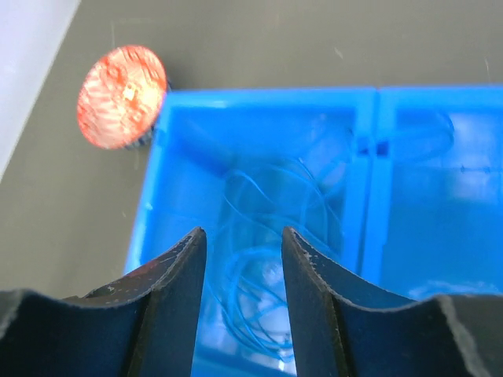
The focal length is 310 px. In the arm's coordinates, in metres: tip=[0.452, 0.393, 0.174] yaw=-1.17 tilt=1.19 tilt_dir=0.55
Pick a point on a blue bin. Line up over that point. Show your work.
Blue bin: pixel (247, 164)
Where the gripper would land: (301, 256)
Error right in the picture ≈ -0.050 m
Error up in the picture ≈ 0.092 m
Picture right, in the arm's axes = (cos(yaw), sin(yaw)) = (cos(-1.17), sin(-1.17)) = (0.390, -0.921)
Picture up, in the arm's axes = (-sin(yaw), cos(yaw)) = (0.921, 0.390)
Move = error right * picture right + error up * picture up = -0.050 * (0.390, -0.921) + 0.092 * (0.921, 0.390) = (0.065, 0.082) m
Goal = tip + move = (0.452, 0.393) + (0.065, 0.082) = (0.517, 0.475) m
Length of the move = sqrt(0.065^2 + 0.082^2) = 0.105 m
Lined up before the move (within 0.02 m)? 0.105 >= 0.02, so no
